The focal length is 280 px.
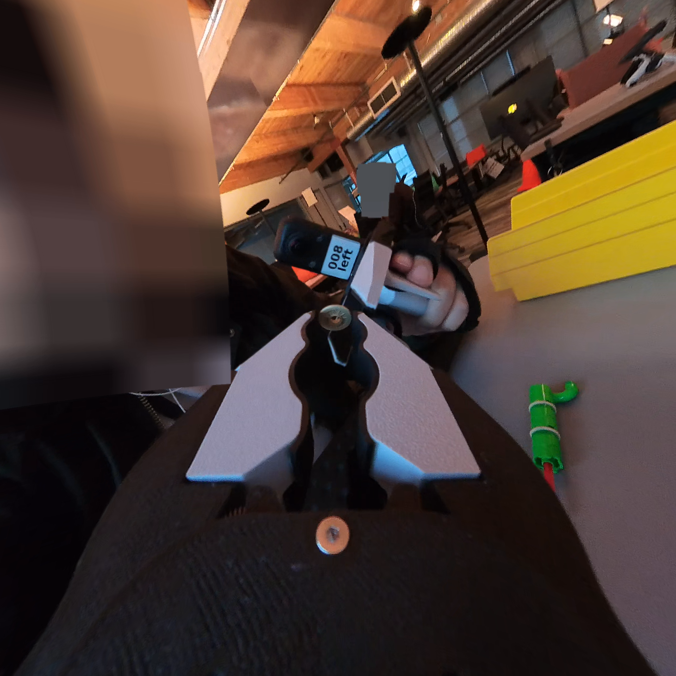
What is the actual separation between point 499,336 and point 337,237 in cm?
23.4

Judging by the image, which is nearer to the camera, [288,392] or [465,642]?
[465,642]

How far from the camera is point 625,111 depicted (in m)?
1.073

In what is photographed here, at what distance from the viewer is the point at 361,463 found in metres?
0.260

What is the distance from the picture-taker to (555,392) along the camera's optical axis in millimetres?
239

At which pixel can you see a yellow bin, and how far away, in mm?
(585,226), 301 mm

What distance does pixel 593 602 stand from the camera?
0.149ft

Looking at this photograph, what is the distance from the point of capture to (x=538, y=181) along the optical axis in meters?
3.855

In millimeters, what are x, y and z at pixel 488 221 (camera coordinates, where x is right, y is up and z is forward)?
(2064, 1597, 3880)

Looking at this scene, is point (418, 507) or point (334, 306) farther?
point (334, 306)

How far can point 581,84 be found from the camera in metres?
1.903

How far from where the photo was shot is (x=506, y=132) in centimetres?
154.2

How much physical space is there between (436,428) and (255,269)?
1.312ft

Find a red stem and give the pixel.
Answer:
(549, 475)

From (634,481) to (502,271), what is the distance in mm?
272

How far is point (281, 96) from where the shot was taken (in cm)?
440.4

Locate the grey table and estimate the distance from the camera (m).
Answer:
(548, 329), 0.313 m

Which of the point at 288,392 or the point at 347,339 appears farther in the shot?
the point at 347,339

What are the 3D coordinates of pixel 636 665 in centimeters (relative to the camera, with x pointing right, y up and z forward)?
(4.2, -4.6, 4.0)

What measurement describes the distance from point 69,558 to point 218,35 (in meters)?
3.871
